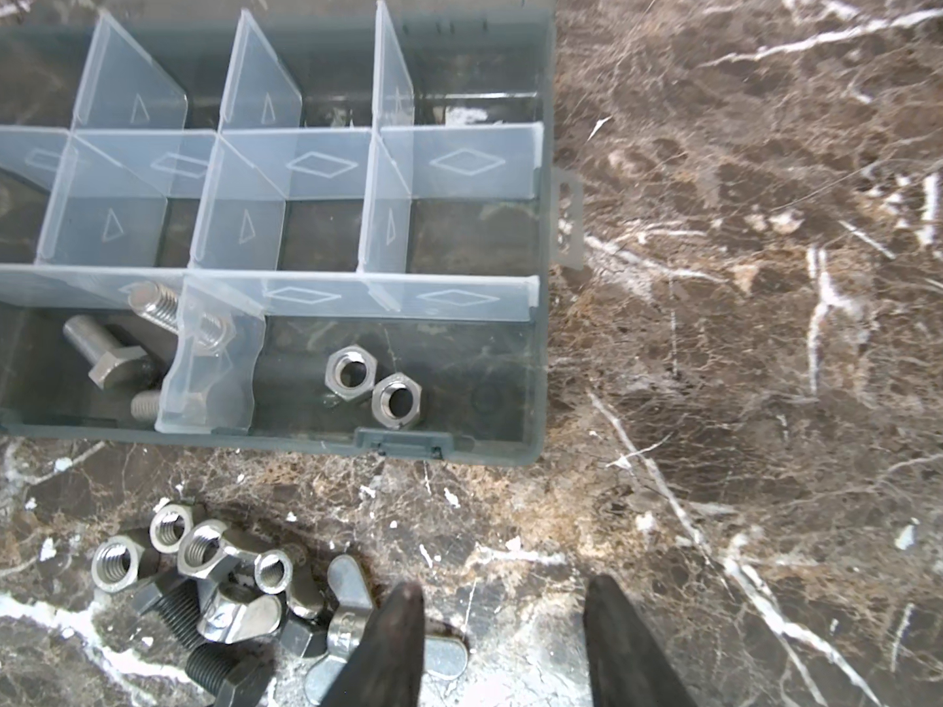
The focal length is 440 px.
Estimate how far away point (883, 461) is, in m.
0.202
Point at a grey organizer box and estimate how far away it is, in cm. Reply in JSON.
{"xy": [129, 165], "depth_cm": 22.6}
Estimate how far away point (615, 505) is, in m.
0.207
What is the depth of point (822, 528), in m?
0.198
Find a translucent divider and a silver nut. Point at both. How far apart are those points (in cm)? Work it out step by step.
Translucent divider: at (129, 91), depth ≈ 23.1 cm
Silver nut: at (399, 394), depth ≈ 22.2 cm
Difference in the image plane ≈ 20.6 cm
Depth difference = 23.1 - 22.2 = 0.9 cm
Straight-line distance = sqrt(difference in the image plane^2 + depth difference^2) = sqrt(20.6^2 + 0.9^2) = 20.6 cm
